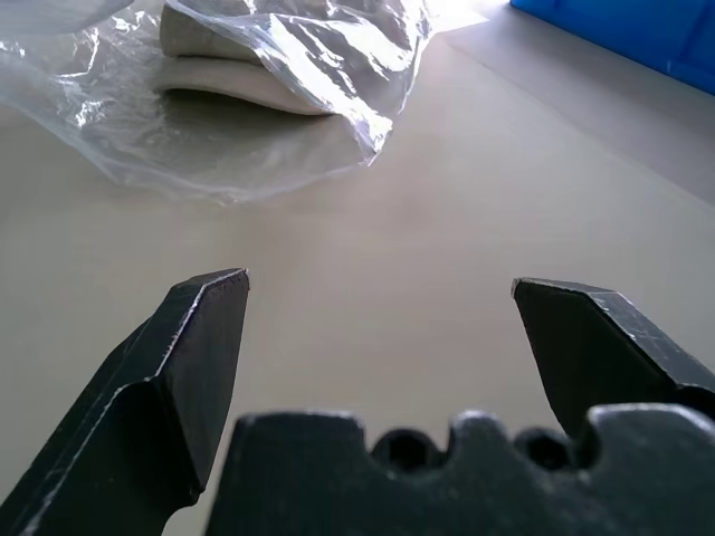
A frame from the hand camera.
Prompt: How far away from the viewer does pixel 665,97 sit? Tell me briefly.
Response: The camera is 30.8 centimeters from pixel 665,97.

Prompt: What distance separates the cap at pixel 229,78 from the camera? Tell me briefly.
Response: Close to 26.0 centimeters.

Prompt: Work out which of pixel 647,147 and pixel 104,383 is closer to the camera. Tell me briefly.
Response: It's pixel 104,383.

